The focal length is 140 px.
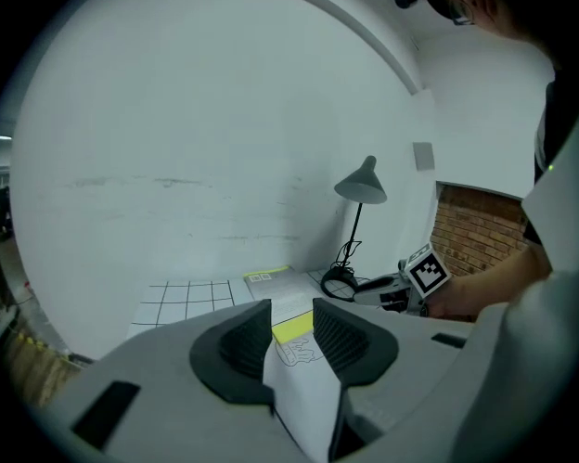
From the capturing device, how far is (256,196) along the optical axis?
1.357 ft

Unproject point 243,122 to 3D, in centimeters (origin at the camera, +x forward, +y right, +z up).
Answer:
(32.9, -13.1, 31.3)

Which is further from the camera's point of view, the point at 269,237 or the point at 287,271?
the point at 287,271

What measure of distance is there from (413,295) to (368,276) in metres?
0.763

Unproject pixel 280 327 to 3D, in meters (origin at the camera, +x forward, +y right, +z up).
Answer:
(0.278, -0.020, -0.214)

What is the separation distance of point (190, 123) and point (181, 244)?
339 mm

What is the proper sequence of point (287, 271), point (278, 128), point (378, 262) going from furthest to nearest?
point (378, 262)
point (287, 271)
point (278, 128)

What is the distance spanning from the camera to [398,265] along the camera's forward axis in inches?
10.15

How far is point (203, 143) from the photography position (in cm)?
30.5

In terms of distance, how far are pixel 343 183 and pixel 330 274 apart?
0.360m

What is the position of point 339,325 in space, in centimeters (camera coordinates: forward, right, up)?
(6.7, 2.8, -5.2)

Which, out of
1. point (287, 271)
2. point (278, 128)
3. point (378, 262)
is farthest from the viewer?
point (378, 262)

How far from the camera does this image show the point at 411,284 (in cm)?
20.1

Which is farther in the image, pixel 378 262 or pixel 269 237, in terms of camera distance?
pixel 378 262

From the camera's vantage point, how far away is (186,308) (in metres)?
0.270

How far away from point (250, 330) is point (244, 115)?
47.8 centimetres

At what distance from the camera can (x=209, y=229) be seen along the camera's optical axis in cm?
37.7

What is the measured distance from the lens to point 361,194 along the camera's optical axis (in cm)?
34.4

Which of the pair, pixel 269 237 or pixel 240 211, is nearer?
pixel 240 211

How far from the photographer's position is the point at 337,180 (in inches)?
20.77

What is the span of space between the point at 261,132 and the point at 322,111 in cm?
25.4

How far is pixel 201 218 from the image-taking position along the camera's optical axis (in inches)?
14.18
